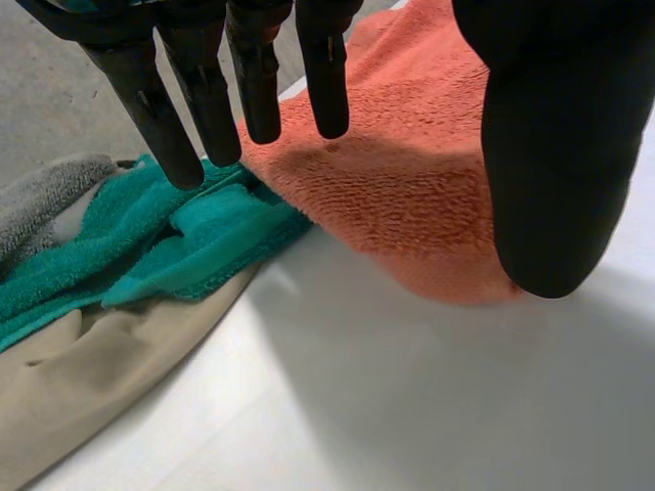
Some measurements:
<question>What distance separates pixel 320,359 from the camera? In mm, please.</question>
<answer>140</answer>
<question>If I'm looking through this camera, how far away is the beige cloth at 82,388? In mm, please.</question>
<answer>168</answer>
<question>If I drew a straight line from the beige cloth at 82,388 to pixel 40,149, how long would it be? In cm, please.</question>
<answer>51.3</answer>
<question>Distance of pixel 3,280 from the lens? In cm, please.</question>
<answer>26.5</answer>
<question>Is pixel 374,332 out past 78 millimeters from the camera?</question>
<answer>Yes.</answer>
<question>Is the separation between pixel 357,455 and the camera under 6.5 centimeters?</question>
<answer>No.</answer>
